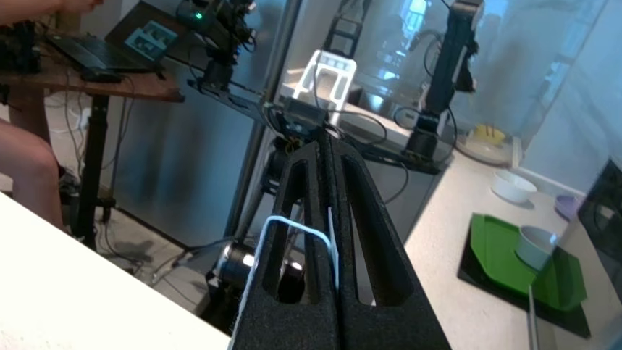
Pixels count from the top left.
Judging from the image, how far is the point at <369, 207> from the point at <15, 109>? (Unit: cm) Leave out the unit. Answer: 153.4
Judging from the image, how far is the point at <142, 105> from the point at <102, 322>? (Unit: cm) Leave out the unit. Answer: 143.3
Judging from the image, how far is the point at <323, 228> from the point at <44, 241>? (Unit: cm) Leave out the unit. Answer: 58.2
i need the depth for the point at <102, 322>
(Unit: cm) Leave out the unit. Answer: 48.8
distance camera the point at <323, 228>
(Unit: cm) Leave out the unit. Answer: 10.0
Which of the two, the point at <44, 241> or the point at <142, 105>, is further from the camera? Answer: point at <142, 105>
